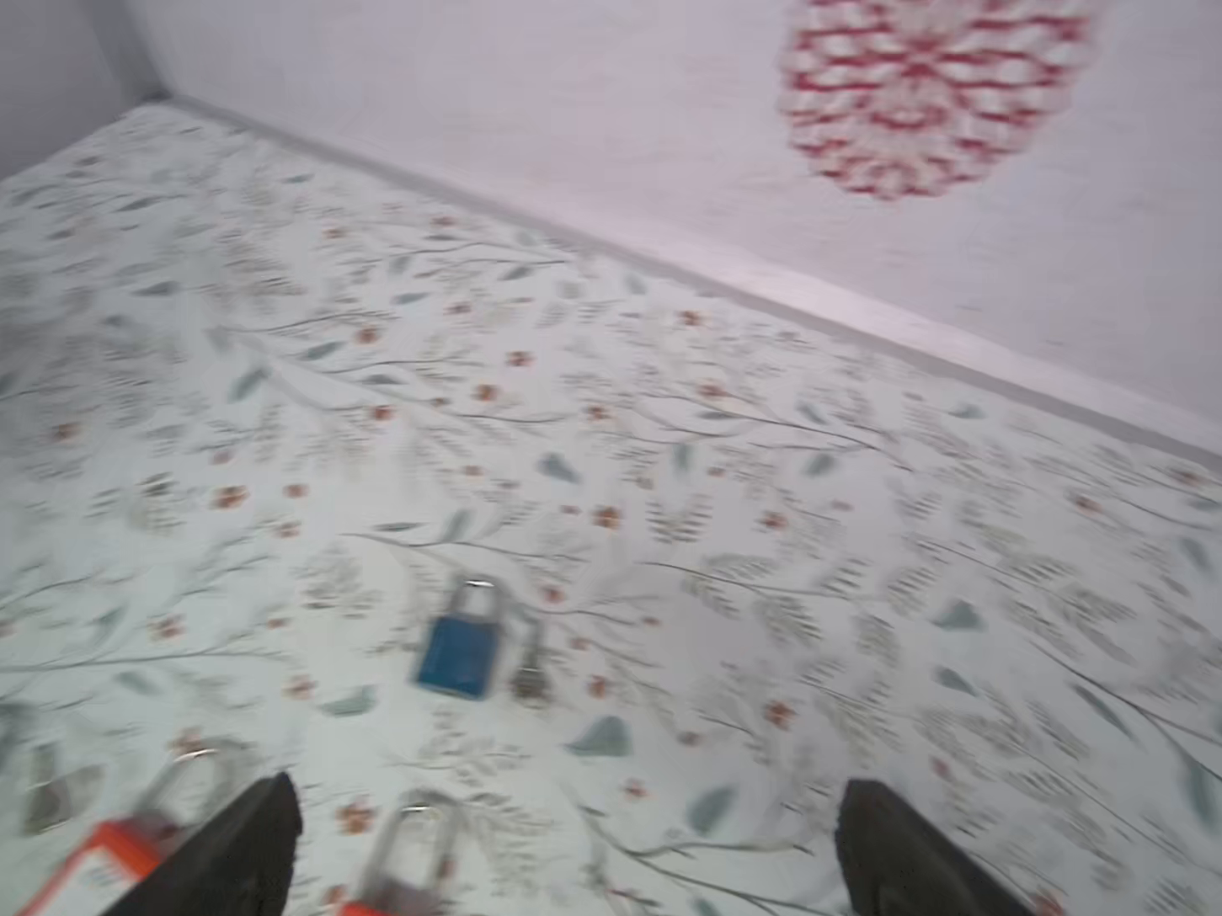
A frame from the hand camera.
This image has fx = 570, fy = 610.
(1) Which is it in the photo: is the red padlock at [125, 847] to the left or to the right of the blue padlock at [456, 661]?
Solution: left
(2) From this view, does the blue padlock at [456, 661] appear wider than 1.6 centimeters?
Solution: Yes
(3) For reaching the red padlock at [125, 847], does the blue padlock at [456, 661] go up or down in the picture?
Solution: down
